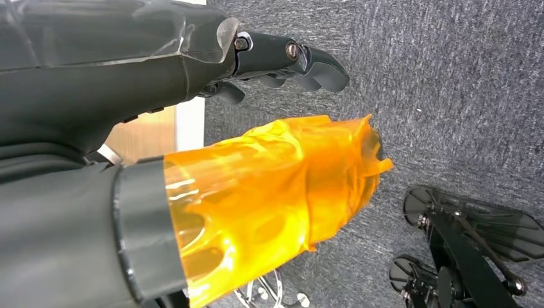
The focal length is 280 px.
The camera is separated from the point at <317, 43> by six hundred fifty-eight millimetres.
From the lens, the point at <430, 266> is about five hundred eighty-three millimetres away.
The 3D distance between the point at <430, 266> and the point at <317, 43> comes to five hundred fifty-nine millimetres.
